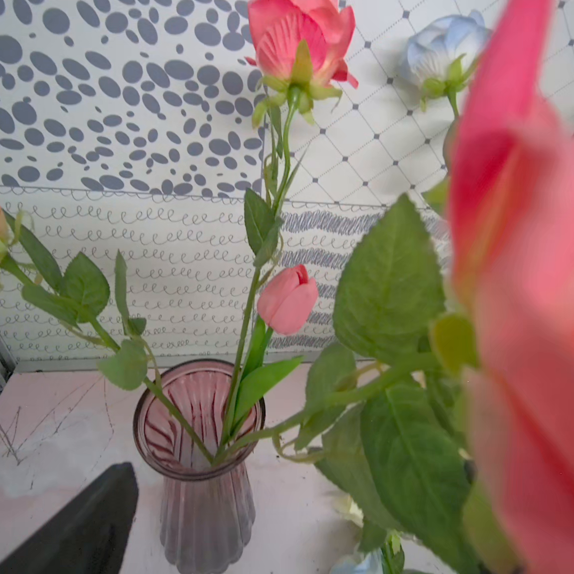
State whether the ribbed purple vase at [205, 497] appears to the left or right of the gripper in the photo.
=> left
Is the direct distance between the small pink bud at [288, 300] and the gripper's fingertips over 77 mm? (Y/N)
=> Y
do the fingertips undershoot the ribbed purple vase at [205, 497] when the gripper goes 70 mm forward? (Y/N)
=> Y
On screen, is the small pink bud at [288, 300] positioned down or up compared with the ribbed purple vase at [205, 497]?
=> up
